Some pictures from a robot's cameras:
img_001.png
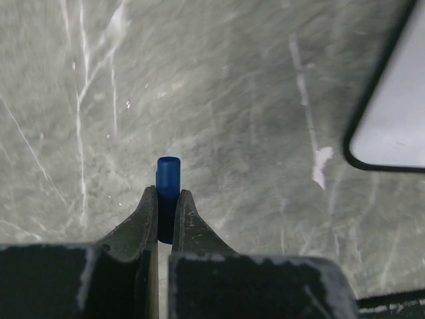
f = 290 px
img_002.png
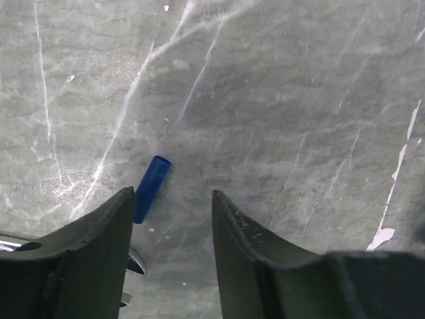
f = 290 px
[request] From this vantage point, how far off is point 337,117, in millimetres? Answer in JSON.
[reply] {"result_mm": 177}
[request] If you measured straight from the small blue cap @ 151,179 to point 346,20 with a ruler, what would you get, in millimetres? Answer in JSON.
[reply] {"result_mm": 139}
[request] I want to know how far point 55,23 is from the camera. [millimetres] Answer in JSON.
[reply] {"result_mm": 140}
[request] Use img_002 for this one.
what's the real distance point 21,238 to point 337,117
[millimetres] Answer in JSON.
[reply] {"result_mm": 203}
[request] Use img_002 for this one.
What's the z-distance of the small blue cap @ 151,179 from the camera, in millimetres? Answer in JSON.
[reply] {"result_mm": 160}
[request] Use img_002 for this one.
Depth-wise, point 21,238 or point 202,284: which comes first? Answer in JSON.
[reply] {"result": "point 21,238"}
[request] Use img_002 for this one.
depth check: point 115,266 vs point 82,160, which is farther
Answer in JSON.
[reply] {"result": "point 82,160"}
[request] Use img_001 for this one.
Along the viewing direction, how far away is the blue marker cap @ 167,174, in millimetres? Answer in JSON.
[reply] {"result_mm": 131}
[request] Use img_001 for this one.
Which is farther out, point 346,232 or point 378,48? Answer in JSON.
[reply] {"result": "point 346,232"}
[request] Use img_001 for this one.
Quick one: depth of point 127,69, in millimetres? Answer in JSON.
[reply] {"result_mm": 206}
